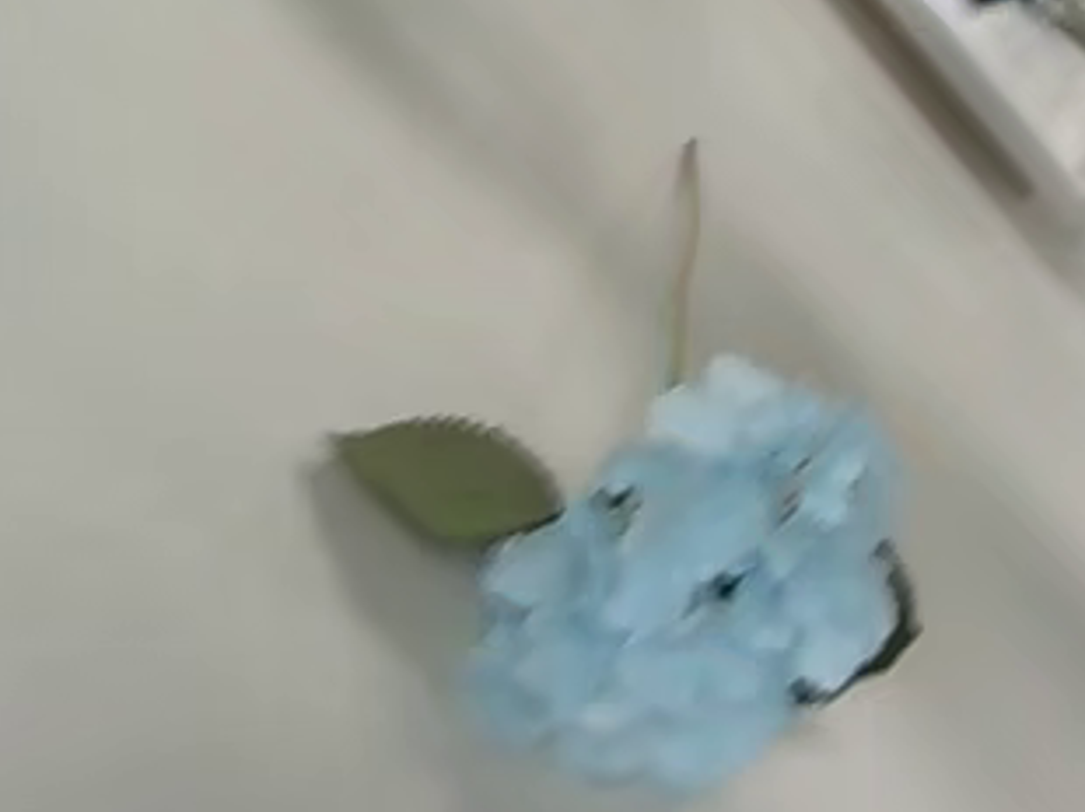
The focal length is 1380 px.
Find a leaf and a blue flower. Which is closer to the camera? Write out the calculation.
Leaf: at (463, 484), depth ≈ 47.3 cm
Blue flower: at (743, 540), depth ≈ 41.2 cm
Compare the depths: 41.2 < 47.3
Closer: blue flower
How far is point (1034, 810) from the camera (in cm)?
57.9
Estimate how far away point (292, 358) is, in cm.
46.8
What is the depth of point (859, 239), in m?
0.708
